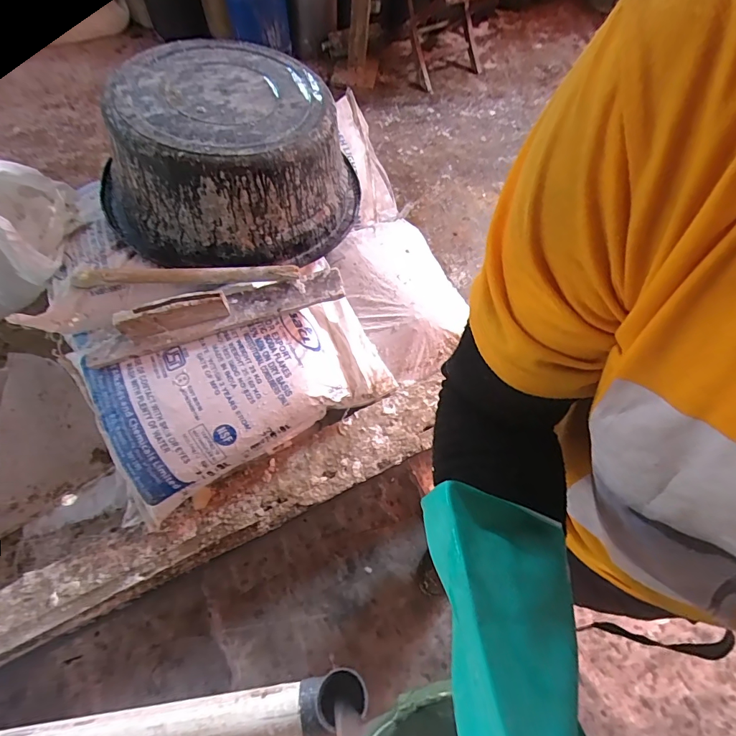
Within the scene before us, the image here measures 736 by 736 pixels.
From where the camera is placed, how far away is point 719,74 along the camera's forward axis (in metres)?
0.13

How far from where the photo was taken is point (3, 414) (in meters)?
1.24

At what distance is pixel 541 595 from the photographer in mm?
228

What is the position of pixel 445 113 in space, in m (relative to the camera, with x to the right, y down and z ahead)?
(0.383, -1.265, 2.077)

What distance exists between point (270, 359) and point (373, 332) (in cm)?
31.9

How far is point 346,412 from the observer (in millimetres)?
1111

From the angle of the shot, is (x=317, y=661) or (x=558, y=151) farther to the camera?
(x=317, y=661)

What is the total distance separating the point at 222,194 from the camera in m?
0.88

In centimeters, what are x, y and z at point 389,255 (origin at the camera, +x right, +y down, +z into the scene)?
(6.5, -33.2, 123.5)

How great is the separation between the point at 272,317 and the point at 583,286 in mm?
829

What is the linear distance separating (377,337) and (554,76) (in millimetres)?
2160

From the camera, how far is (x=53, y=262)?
101.4cm

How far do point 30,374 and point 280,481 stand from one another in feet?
3.00

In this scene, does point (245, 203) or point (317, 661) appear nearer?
point (245, 203)

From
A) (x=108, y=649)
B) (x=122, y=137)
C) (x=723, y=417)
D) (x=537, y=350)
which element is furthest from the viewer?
(x=108, y=649)

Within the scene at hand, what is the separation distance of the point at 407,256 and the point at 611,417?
1103 mm

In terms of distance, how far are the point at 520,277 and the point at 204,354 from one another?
0.83m

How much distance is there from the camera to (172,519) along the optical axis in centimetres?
96.1

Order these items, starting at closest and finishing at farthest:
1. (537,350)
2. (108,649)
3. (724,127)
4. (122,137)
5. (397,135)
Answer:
1. (724,127)
2. (537,350)
3. (122,137)
4. (108,649)
5. (397,135)

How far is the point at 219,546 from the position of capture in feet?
3.06

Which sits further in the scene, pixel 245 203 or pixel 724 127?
pixel 245 203

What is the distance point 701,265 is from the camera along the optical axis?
0.479ft

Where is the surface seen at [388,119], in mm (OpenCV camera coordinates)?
(101, -1233, 2071)
